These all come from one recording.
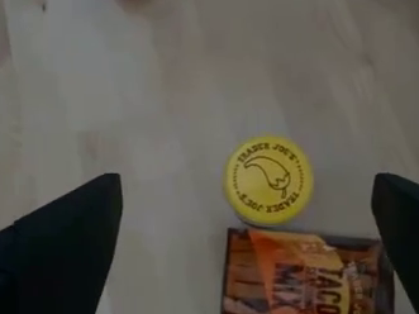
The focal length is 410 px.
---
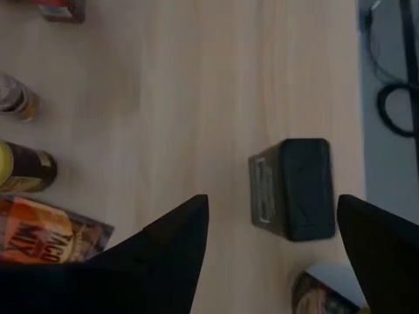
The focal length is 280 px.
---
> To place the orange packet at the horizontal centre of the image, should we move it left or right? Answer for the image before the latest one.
left
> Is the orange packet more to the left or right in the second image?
left
